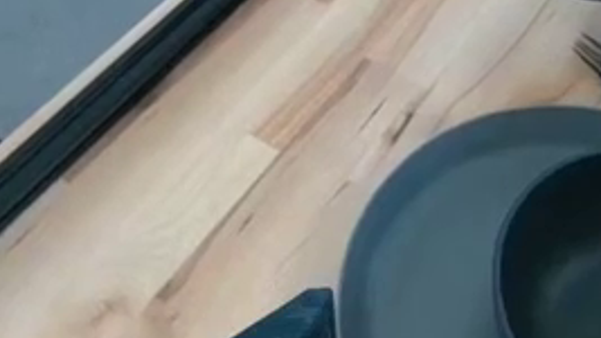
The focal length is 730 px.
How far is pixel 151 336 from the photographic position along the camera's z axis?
1.301 ft

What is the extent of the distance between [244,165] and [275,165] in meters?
0.02

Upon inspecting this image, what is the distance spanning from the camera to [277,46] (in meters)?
0.50

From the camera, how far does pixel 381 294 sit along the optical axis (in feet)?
1.29

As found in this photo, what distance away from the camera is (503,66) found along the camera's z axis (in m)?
0.48

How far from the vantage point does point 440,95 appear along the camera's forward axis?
47.0 cm

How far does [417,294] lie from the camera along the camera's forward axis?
392 mm

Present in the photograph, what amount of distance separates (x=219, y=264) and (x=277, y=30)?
0.18 meters

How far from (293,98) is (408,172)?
0.10m

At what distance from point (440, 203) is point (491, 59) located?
4.89 inches

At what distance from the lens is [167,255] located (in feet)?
1.38

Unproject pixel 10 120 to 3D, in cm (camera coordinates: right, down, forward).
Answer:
(-58.5, -9.7, 162.1)

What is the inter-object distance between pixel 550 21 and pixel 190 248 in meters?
0.29

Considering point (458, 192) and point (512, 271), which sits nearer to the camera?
point (512, 271)

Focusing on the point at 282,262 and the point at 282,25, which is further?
the point at 282,25

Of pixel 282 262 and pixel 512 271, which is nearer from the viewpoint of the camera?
pixel 512 271

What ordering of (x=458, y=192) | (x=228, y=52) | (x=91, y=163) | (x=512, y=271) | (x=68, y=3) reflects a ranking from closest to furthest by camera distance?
(x=512, y=271) → (x=458, y=192) → (x=91, y=163) → (x=228, y=52) → (x=68, y=3)

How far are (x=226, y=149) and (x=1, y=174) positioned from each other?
12.4 centimetres

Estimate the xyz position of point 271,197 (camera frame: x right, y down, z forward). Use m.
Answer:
(-0.015, 0.017, 0.437)

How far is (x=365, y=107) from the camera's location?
46.8cm

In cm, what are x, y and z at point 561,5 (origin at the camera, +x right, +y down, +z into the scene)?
(18.9, -11.8, 50.8)

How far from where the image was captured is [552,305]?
361 mm

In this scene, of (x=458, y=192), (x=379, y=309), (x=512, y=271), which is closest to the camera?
(x=512, y=271)
